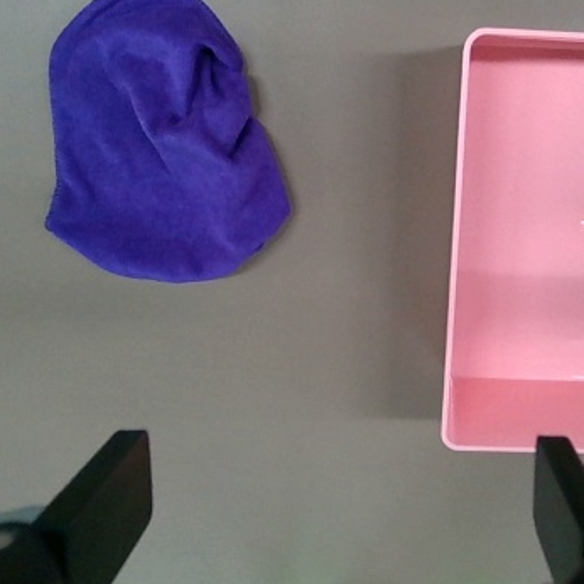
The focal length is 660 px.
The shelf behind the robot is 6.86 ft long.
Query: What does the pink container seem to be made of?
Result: Smooth plastic
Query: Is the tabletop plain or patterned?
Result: Plain grey
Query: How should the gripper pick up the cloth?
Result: Pinch a raised fold
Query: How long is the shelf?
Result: The shelf is 6.86 ft long.
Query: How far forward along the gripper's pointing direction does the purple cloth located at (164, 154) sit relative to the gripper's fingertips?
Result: Roughly 15.1 inches.
